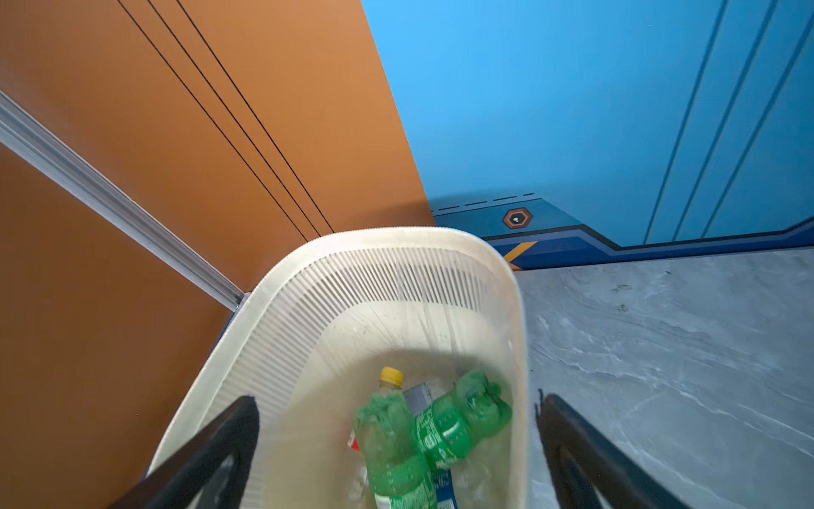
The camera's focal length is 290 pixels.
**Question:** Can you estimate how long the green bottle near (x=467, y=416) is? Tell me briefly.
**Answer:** Measured end to end, the green bottle near (x=467, y=416) is approximately 10.5 centimetres.

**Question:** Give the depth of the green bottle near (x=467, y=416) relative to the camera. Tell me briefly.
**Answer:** From the lens, the green bottle near (x=467, y=416) is about 30.3 centimetres away.

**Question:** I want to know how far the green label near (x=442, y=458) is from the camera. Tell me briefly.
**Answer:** The distance from the camera to the green label near (x=442, y=458) is 30.4 centimetres.

